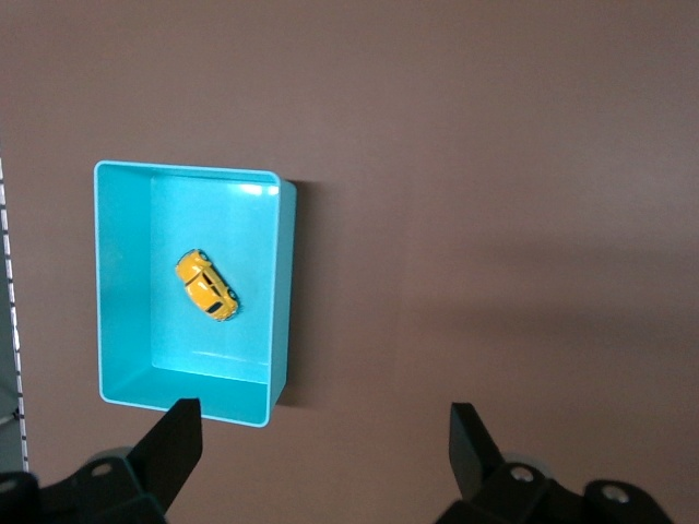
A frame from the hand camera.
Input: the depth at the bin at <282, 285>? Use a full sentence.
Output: The estimated depth of the bin at <282, 285> from the camera is 21.7 in.
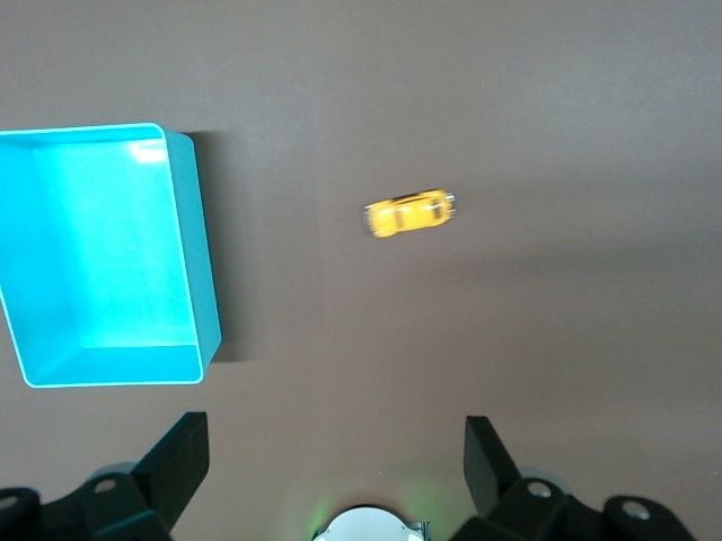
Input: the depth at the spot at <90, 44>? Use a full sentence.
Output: The estimated depth of the spot at <90, 44> from the camera is 21.7 in.
